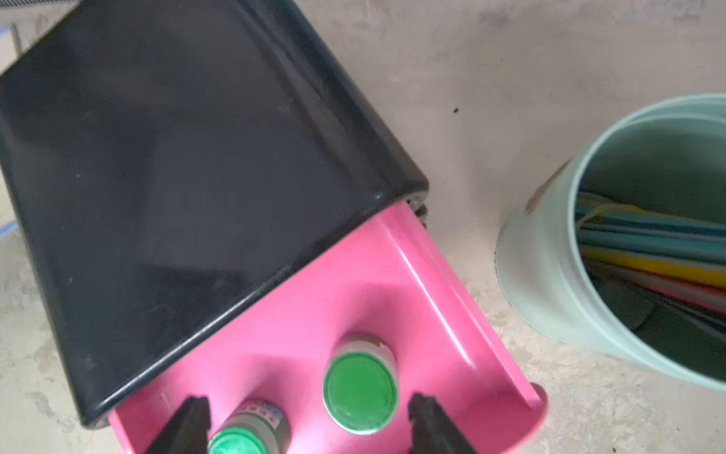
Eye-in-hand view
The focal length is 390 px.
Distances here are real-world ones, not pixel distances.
Judging from the image, how far is the point at 239,2 from the point at 88,167? No need to be exact.
=> That's roughly 11 centimetres.
How much distance lies between the point at 541,319 and the point at 500,252, point to point? No need to be exact.
=> 6 centimetres or so.
what depth is the point at 541,319 at
No need to be exact.
=> Around 27 centimetres.
Of the point at 239,2 and the point at 500,252, which one is farther from the camera?
=> Farther: the point at 500,252
closer one? the point at 294,266 / the point at 445,191
=> The point at 294,266 is in front.
Would the point at 49,35 be more than 40 centimetres from the camera in this shot? True or false?
=> False
